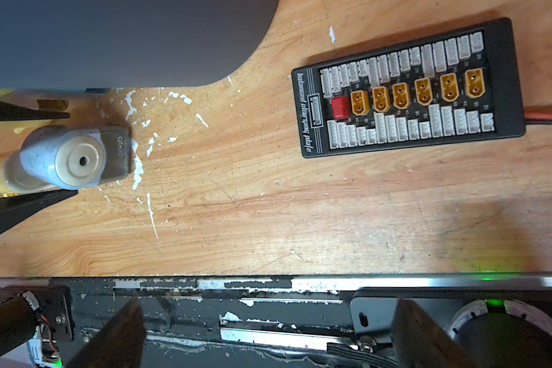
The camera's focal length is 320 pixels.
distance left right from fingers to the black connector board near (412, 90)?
Right 0.095 m.

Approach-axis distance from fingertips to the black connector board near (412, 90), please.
0.146 m.

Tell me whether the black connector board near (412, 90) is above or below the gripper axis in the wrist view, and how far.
Up 0.017 m.

